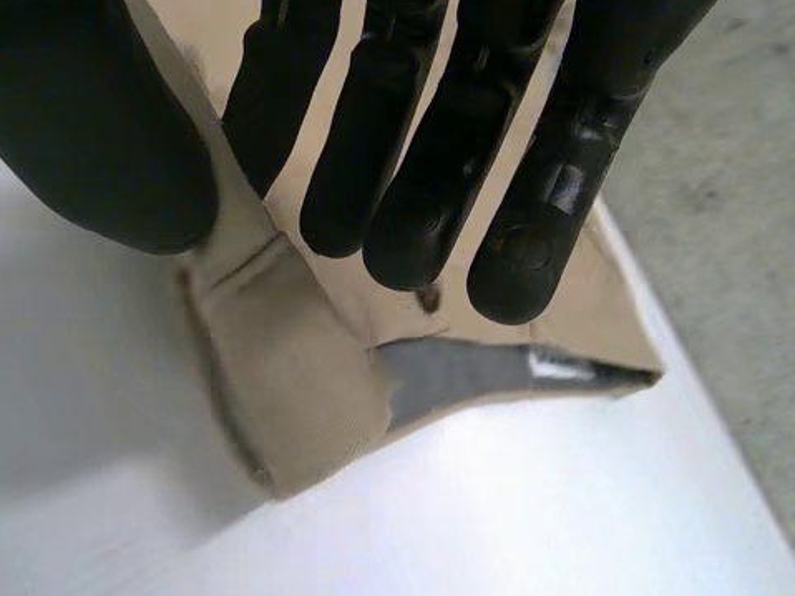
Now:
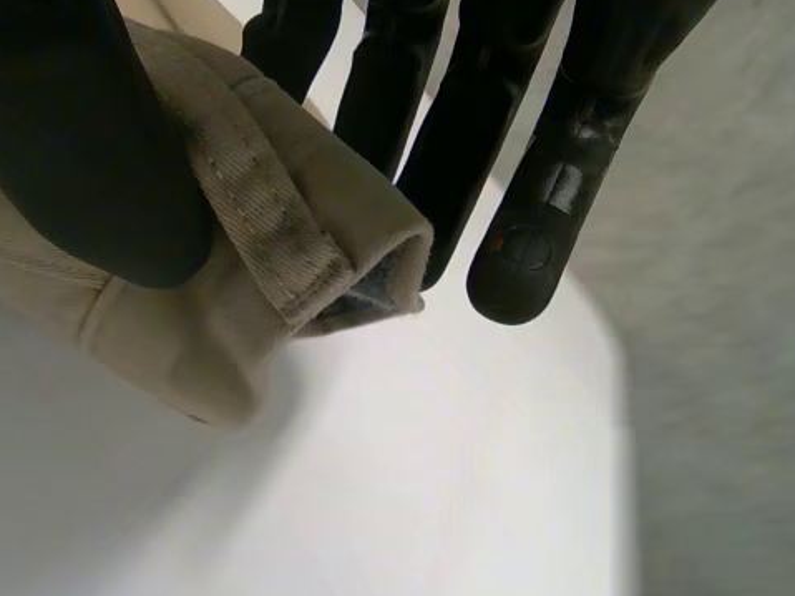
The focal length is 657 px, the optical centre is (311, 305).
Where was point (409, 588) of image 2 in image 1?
out of view
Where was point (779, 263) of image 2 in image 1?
out of view
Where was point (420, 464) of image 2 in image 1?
out of view
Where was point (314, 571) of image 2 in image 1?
out of view
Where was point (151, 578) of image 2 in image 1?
out of view
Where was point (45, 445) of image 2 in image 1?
out of view
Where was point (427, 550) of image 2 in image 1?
out of view
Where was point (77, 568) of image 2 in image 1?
out of view
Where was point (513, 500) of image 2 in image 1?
out of view
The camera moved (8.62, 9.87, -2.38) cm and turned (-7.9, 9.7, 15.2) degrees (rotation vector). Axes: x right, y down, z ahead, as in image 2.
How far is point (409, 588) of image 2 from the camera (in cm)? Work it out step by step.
In image 1: out of view, so can't triangulate
Depth ≈ 26.0 cm
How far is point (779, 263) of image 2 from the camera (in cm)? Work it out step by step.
In image 1: out of view, so can't triangulate
Depth ≈ 58.2 cm
